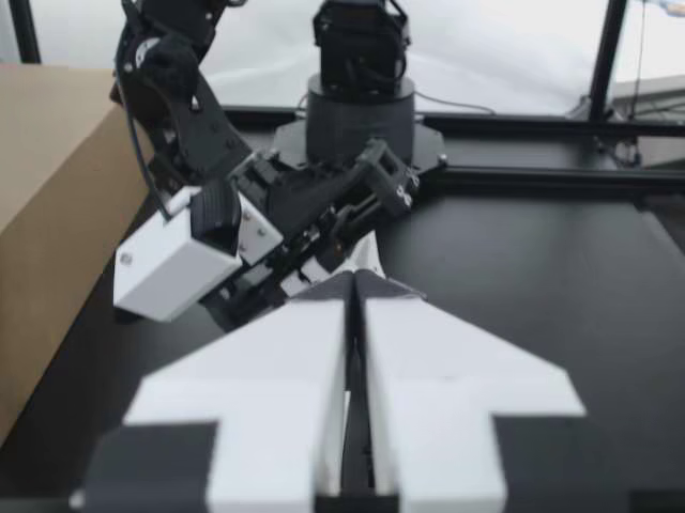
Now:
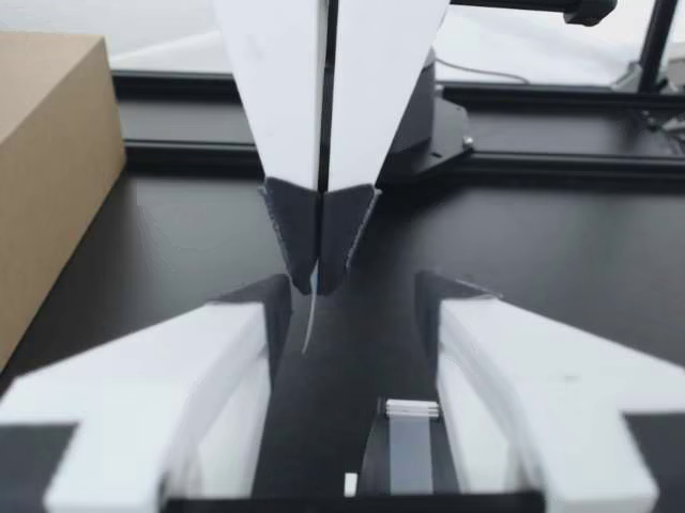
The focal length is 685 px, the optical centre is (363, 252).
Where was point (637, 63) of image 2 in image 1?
[587, 96]
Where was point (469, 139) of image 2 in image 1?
[443, 155]
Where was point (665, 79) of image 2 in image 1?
[611, 110]
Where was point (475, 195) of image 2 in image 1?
[450, 201]
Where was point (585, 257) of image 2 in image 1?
[539, 246]
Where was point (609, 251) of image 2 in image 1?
[559, 242]
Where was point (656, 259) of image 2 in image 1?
[597, 248]
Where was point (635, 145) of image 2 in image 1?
[587, 164]
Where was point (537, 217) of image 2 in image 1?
[501, 218]
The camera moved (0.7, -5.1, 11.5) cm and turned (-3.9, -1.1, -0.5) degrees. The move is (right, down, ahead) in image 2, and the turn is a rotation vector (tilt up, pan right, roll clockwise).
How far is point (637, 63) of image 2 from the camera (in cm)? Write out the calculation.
Same point in image 1: (587, 96)
Lens distortion: small
Corrected for the turn = (587, 96) rotated by (3.9, 1.1, 0.5) degrees = (607, 47)
Shift in x = 607 − 637 = -30 px
Pixels from centre = 607 − 363 = 244 px
Depth = (focal length × move right − pixels from centre × move ahead) ÷ shift = (685 × 0.7 − 244 × 11.5) ÷ (-30) = (479.5 − 2806) ÷ (-30) = -2326.5 ÷ (-30) = 77.5 cm
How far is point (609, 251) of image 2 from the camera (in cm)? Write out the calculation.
Same point in image 1: (559, 242)
Lens distortion: small
Corrected for the turn = (559, 242) rotated by (3.9, 1.1, 0.5) degrees = (574, 197)
Shift in y = 197 − 251 = -54 px
Pixels from centre = 197 − 252 = -55 px
Depth = (focal length × move down − pixels from centre × move ahead) ÷ shift = (685 × (-5.1) − (-55) × 11.5) ÷ (-54) = (-3493.5 − (-632.5)) ÷ (-54) = -2861 ÷ (-54) = 53.0 cm
